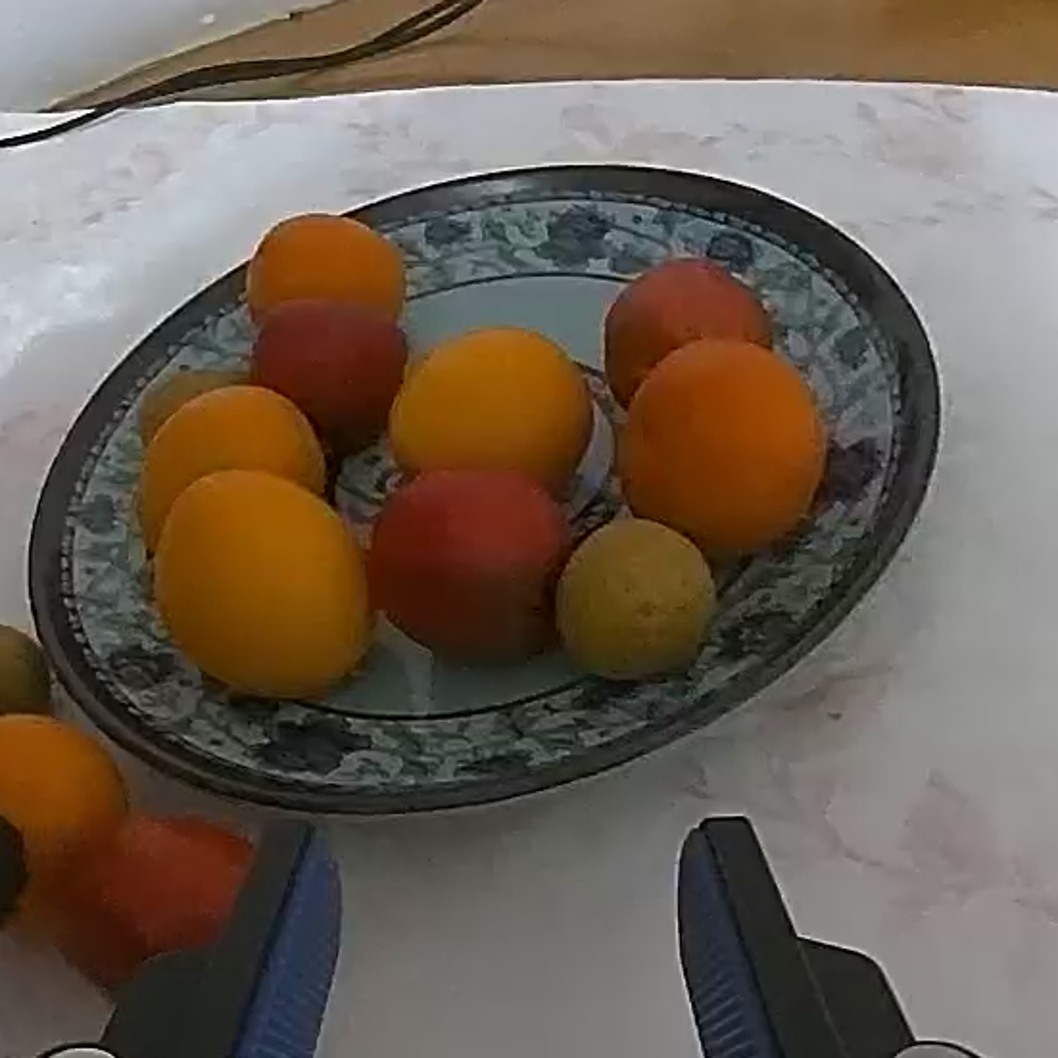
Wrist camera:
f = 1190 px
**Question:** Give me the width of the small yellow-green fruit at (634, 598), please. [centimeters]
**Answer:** 2.4 cm

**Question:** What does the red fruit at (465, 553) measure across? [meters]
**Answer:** 0.029 m

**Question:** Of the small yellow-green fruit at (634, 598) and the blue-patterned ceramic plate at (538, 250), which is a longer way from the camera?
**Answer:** the blue-patterned ceramic plate

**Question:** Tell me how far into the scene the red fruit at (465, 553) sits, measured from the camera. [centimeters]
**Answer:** 17.8 cm

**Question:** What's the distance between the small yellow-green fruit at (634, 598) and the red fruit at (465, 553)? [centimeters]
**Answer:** 2.6 cm

